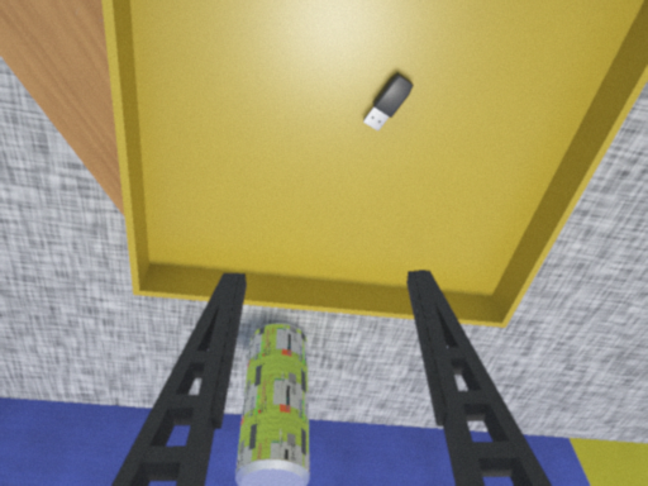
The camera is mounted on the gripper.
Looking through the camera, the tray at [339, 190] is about 0.354 meters away.
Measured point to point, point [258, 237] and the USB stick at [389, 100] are 0.144 meters apart.
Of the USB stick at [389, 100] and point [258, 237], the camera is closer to the USB stick at [389, 100].
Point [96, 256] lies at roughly 0.388 meters from the camera.
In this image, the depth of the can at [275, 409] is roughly 0.369 meters.
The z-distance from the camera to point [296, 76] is 0.302 meters.
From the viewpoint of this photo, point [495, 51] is 0.297 meters away.
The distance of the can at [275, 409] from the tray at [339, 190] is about 0.170 meters.
